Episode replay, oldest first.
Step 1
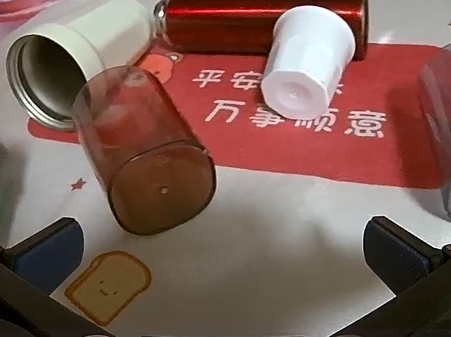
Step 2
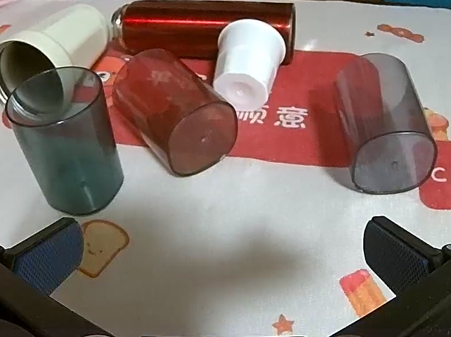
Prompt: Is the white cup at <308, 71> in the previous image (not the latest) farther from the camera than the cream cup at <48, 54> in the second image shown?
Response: nope

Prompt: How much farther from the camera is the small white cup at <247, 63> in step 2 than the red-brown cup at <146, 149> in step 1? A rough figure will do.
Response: 0.15 m

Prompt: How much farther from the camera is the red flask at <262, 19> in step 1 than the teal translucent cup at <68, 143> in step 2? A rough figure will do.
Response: 0.10 m

